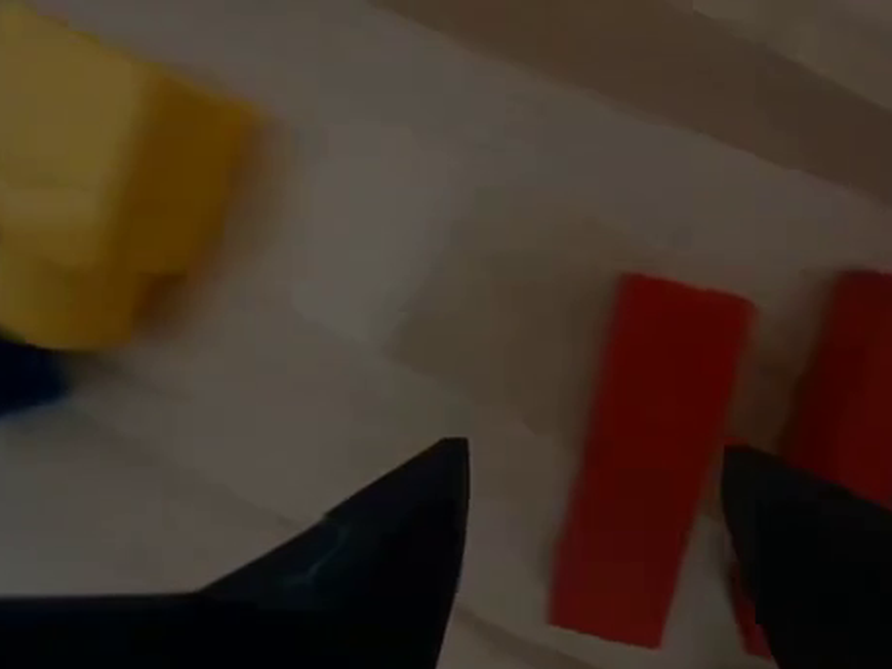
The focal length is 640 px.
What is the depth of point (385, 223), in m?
0.137
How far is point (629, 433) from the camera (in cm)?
12.2
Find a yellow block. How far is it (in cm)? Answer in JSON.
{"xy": [79, 186], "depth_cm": 10.8}
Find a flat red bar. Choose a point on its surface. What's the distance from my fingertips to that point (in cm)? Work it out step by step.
Where the fingertips would meet: pixel (604, 461), depth ~ 10.9 cm
Flat red bar: pixel (650, 453), depth ~ 12.2 cm
Forward = object depth - fingertip depth = 12.2 - 10.9 = 1.3 cm
Right of the fingertips ~ 1.0 cm
Down from the fingertips ~ 0.1 cm
Distance = sqrt(forward**2 + right**2 + down**2) = sqrt(1.3**2 + 1.0**2 + 0.1**2) = 1.6 cm
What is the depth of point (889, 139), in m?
0.127
